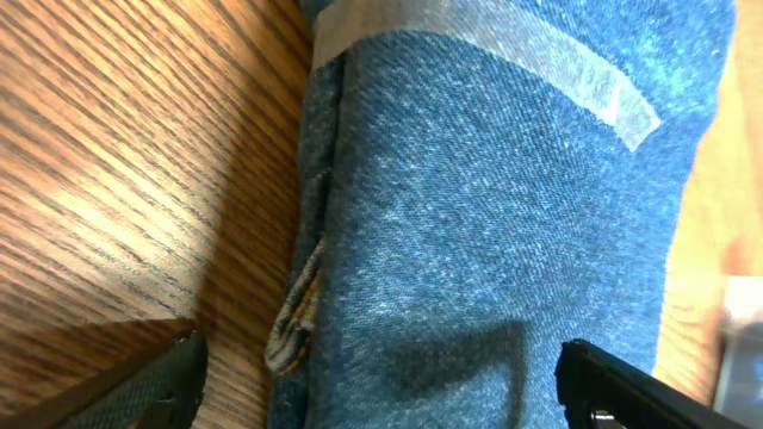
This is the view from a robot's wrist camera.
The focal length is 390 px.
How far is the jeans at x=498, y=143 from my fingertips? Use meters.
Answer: 0.057
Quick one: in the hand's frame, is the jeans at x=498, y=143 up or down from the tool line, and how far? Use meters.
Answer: up 0.051
